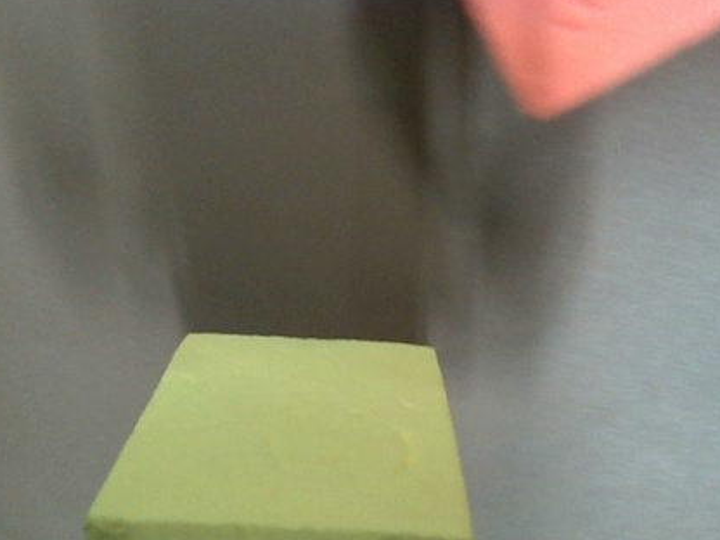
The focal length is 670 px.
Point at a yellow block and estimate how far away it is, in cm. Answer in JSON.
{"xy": [279, 535], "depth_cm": 10.0}
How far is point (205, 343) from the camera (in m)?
0.150
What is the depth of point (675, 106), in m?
0.142
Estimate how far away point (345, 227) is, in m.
0.170
